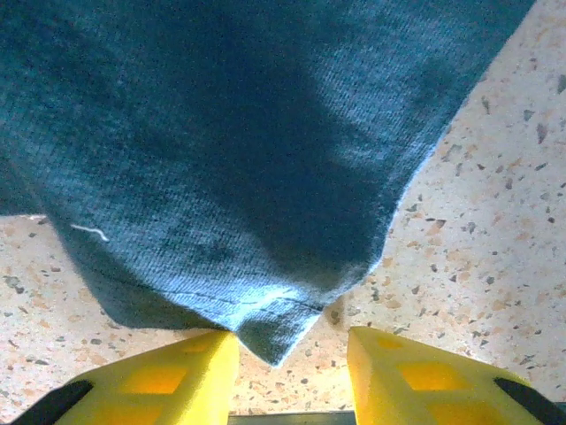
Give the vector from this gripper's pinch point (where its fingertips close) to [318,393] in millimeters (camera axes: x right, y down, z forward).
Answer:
(9, 18, 9)

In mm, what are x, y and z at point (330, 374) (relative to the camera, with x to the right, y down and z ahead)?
(13, 45, 99)

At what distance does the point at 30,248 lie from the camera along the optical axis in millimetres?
76

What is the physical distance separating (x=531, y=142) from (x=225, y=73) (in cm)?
6.7

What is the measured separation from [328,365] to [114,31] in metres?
0.093

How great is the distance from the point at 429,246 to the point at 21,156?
88mm

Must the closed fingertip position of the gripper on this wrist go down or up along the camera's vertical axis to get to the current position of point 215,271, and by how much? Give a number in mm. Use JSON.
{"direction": "up", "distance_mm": 23}

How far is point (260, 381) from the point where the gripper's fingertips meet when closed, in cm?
1.6

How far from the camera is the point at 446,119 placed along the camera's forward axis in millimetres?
70

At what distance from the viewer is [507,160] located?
7.6 cm

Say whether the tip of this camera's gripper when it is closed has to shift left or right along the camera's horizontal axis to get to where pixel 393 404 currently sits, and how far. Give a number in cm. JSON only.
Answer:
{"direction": "right", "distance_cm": 1.7}

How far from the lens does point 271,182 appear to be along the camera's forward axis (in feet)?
0.227

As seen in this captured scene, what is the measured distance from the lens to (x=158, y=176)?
64mm

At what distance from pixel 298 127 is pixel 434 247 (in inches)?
1.80

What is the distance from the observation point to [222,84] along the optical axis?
62 mm

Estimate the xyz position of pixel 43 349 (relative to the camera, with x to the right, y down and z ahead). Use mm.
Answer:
(-62, 34, 88)

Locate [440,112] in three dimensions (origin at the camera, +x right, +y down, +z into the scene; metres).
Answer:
(0.031, -0.021, 0.069)

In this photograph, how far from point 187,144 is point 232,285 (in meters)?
0.031

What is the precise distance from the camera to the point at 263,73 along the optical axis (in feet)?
0.203

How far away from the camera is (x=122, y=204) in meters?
0.065

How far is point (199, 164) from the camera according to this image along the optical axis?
6.6cm

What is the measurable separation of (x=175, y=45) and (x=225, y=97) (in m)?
0.012
